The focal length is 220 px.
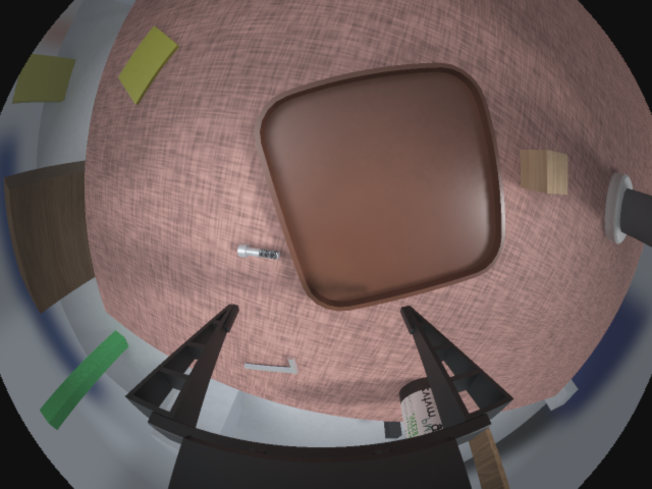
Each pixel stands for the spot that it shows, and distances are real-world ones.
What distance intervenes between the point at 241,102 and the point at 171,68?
84 millimetres

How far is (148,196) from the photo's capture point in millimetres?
137

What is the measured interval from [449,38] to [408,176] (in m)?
0.112

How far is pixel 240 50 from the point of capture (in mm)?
97

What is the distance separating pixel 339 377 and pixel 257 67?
259 millimetres

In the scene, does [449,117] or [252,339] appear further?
[252,339]

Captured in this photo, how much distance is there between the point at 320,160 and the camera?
0.118m

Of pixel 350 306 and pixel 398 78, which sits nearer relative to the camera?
pixel 398 78

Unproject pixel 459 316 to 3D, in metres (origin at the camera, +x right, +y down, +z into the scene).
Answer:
(0.110, 0.059, 0.149)

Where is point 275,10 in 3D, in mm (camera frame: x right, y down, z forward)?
(-35, -161, 85)

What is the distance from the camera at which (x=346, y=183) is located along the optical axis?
0.122 m

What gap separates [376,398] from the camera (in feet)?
0.630

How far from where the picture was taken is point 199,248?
0.147 m

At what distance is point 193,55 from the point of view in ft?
0.319

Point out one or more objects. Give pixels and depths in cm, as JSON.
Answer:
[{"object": "block", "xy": [544, 171], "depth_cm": 8.3}, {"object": "bolt", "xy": [257, 252], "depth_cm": 13.6}, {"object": "tile", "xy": [154, 71], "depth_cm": 9.7}, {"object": "tray", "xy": [384, 182], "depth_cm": 12.0}, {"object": "hex key", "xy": [274, 367], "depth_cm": 17.8}]

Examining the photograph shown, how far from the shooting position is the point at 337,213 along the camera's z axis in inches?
5.03
